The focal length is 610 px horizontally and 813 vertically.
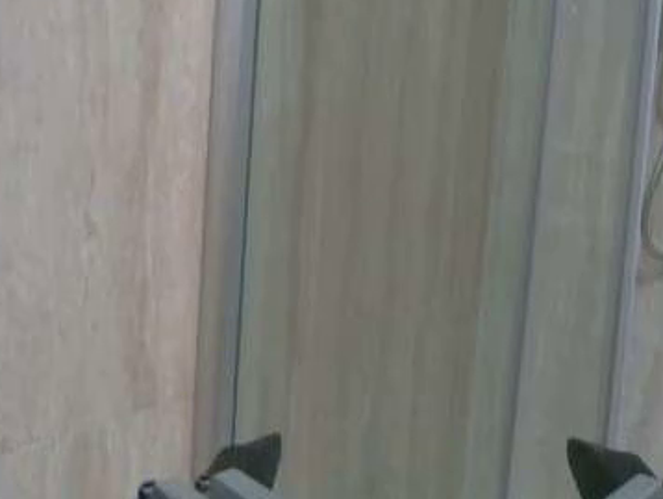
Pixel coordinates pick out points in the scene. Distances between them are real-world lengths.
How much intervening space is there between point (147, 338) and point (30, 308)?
136 millimetres

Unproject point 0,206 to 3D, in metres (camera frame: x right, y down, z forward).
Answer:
(-0.318, -0.031, 0.625)

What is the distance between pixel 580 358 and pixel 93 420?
548mm

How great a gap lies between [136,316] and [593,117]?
543mm

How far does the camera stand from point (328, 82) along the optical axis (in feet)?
2.632

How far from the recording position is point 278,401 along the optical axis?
86.5 centimetres

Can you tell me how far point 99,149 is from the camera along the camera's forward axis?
68.6 centimetres

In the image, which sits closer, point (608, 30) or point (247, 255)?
point (608, 30)

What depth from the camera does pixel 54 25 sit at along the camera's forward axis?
0.641m

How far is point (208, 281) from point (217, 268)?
0.056 ft

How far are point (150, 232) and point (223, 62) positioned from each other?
0.185 m

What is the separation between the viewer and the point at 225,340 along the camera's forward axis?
83.7 cm

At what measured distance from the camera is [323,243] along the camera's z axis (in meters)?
0.822

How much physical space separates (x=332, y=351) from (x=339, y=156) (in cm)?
19.1

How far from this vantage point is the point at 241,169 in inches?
32.47

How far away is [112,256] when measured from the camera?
710 millimetres

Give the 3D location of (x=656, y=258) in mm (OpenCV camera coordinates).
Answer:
(683, 14, 1203)

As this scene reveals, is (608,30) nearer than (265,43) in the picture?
Yes

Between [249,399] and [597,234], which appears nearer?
[597,234]

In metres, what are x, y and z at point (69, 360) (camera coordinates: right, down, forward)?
(-0.281, 0.090, 0.689)

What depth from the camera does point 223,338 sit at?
83.3 cm
